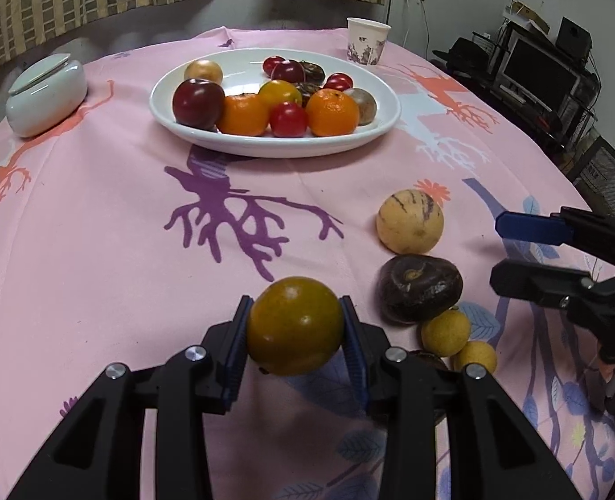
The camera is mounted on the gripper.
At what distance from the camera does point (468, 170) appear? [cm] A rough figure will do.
24 centimeters.
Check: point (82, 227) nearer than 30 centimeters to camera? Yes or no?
Yes.
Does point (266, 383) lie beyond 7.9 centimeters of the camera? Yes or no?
Yes.
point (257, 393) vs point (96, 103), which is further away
Point (96, 103).
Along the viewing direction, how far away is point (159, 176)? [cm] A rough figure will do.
17 centimeters.
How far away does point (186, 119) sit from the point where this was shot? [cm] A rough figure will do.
16 centimeters.
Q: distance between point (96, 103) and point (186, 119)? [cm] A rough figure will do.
23 centimeters.
